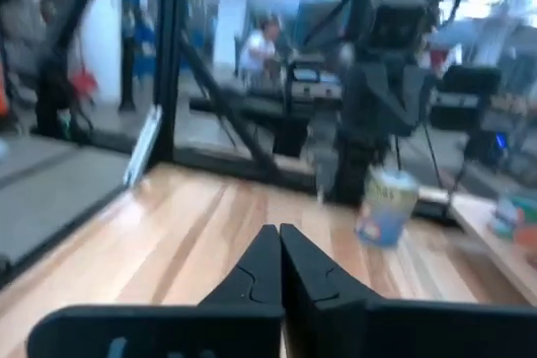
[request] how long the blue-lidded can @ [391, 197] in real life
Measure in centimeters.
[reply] 11.4 centimeters
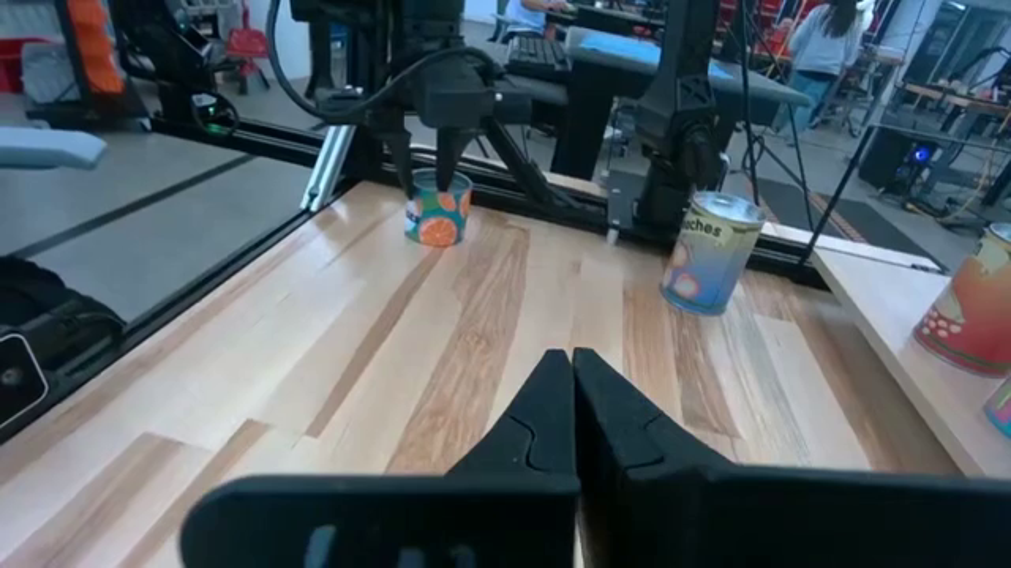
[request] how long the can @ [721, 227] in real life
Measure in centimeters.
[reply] 11.5 centimeters
